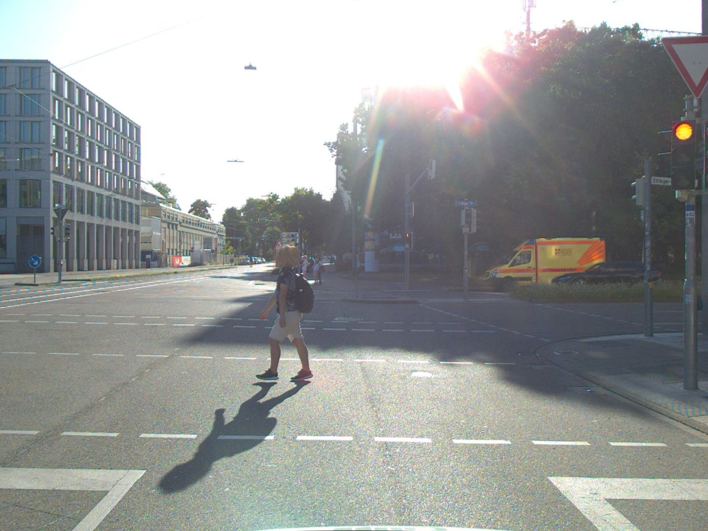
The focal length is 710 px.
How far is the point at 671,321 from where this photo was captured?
18.5 m

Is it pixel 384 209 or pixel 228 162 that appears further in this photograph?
pixel 228 162

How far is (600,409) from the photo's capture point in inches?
313

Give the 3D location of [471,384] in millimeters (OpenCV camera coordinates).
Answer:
(1560, 1498, 9459)

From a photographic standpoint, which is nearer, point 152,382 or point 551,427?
point 551,427

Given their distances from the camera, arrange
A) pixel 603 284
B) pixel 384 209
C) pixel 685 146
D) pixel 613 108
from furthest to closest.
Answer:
1. pixel 384 209
2. pixel 613 108
3. pixel 603 284
4. pixel 685 146

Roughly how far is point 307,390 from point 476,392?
208cm

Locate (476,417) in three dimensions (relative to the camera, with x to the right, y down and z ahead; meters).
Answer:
(1.28, 1.51, 7.46)

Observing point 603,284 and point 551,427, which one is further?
point 603,284

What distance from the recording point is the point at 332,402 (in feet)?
26.3

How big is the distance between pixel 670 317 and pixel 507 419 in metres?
14.1

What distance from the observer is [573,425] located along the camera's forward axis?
7.11 metres

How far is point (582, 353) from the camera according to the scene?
12286 millimetres

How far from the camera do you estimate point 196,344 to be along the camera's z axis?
13.1 m

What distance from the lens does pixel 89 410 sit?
24.3ft

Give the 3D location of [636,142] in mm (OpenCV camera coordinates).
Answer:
(19476, -8085, 49367)

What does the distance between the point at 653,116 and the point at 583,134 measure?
520 centimetres

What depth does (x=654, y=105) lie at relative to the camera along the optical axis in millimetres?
43067

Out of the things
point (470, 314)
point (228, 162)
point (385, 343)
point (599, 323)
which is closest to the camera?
point (385, 343)

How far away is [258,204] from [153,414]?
72.5m

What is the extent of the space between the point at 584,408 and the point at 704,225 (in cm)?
848

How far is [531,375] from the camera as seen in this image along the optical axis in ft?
34.0

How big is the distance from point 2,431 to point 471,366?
6815 millimetres
